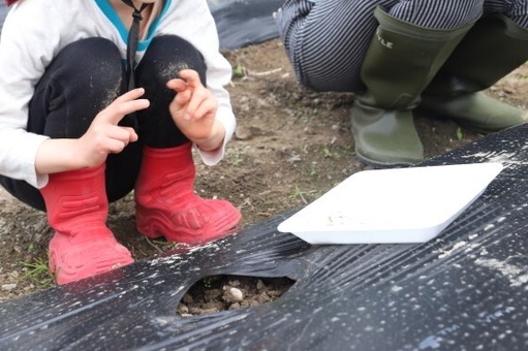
Of the two, the child located at column 113, row 48 and the adult's green rubber boot located at column 397, row 88, which one is farther back? Answer in JSON. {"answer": "adult's green rubber boot"}
How long is the white tray located at column 392, row 203 in feet? Roughly is fine. Answer in JSON. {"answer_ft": 1}
Please tell me the depth of the white tray located at column 392, row 203 as seen from the camera. (Unit: feet) Roughly is fine. Answer in JSON. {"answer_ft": 6}
Would the child's red rubber boot located at column 81, row 226 make it through a 0.4 ft-wide passage? Answer in JSON. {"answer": true}
From the camera, how far is the child's red rubber boot located at column 81, row 226 in feet? Roughly is fine. Answer in JSON. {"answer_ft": 6}
